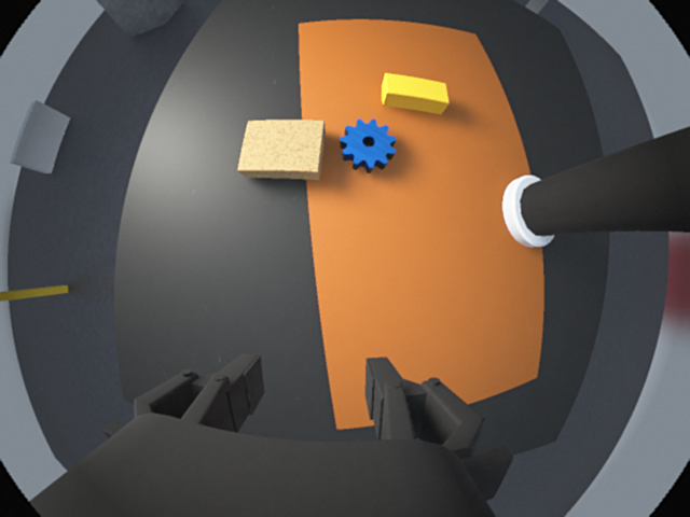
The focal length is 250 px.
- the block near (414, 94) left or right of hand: Right.
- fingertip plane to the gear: 5 in.
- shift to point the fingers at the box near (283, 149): Left by 2 in, up by 7 in.
